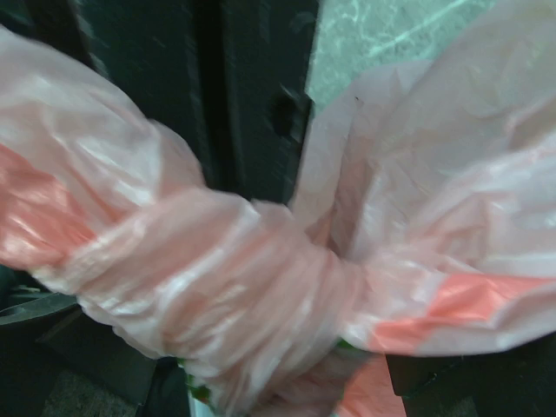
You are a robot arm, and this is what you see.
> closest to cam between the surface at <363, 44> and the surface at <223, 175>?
The surface at <223, 175>.
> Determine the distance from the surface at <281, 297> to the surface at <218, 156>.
About 35 millimeters.
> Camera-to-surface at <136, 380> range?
About 107 millimeters.
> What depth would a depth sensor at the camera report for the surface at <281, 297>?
About 61 millimeters.
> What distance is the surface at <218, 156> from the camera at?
About 77 millimeters.
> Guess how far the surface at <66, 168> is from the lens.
About 57 millimeters.
